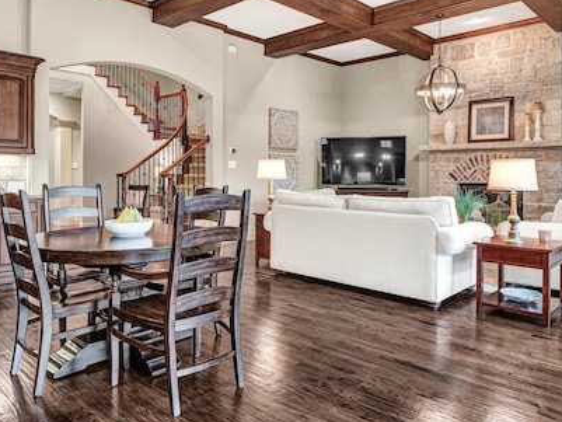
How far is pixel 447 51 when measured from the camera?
732 centimetres

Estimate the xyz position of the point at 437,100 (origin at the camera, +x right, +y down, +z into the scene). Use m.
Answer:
(2.08, -1.47, 6.19)

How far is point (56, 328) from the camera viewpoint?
11.4ft

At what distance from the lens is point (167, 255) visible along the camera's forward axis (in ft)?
7.80

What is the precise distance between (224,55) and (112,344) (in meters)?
5.21

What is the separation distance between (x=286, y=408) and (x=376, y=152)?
641 centimetres

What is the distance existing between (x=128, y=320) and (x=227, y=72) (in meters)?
5.22

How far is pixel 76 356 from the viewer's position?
106 inches

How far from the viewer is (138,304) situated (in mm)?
2528

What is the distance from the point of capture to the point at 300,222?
4.72 meters

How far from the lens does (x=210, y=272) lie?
7.55 feet

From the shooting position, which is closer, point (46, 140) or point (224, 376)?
point (224, 376)

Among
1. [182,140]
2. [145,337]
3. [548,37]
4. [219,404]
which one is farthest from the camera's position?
[182,140]

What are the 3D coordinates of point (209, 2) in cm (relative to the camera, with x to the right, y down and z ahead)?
(-78, -227, 508)

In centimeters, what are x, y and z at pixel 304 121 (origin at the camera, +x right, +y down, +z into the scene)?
(42, -159, 832)

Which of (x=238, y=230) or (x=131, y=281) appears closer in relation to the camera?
(x=238, y=230)

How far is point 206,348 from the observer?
307 centimetres

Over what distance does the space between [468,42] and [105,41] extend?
519 cm

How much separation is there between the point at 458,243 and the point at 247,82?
15.0 ft

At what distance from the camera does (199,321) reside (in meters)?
2.33

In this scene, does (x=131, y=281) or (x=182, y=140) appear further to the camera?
(x=182, y=140)

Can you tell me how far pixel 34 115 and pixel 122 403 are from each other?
3610 mm

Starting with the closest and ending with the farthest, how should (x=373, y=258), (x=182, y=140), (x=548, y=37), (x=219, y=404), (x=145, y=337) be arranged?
(x=219, y=404)
(x=145, y=337)
(x=373, y=258)
(x=548, y=37)
(x=182, y=140)
